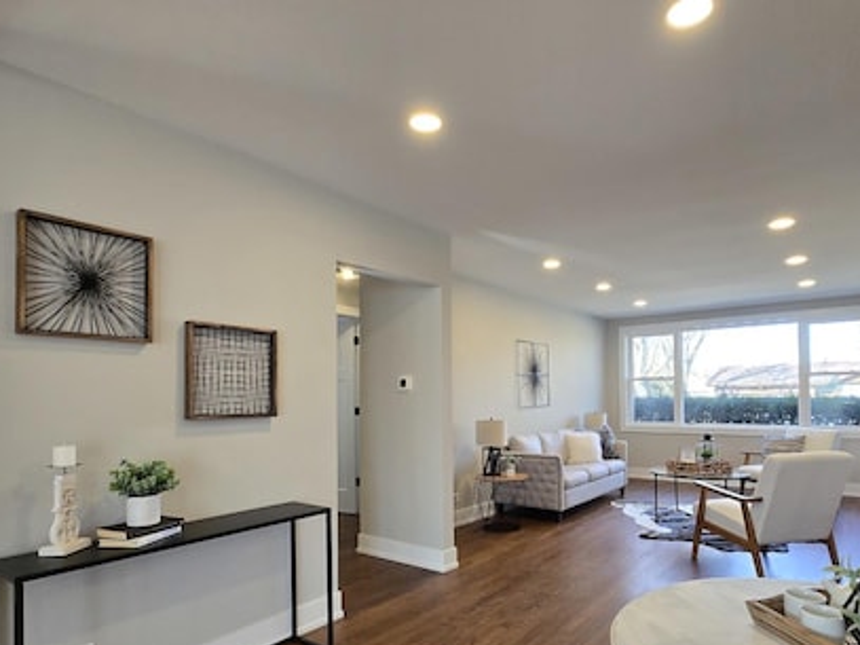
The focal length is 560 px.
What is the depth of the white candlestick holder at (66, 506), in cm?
204.3
